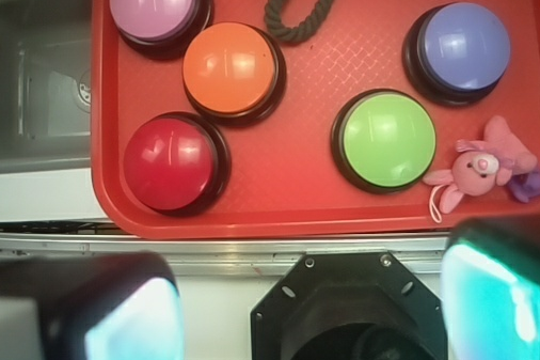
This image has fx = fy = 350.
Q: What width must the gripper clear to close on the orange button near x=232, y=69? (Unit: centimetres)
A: The orange button near x=232, y=69: about 8.1 centimetres.
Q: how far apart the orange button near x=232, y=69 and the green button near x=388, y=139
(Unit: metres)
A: About 0.132 metres, straight-line.
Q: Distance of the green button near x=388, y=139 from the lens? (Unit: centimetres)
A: Maybe 26.9 centimetres.
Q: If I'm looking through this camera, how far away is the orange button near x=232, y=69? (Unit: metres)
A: About 0.273 metres from the camera.
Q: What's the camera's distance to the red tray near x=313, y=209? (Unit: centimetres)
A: Somewhere near 29.4 centimetres.
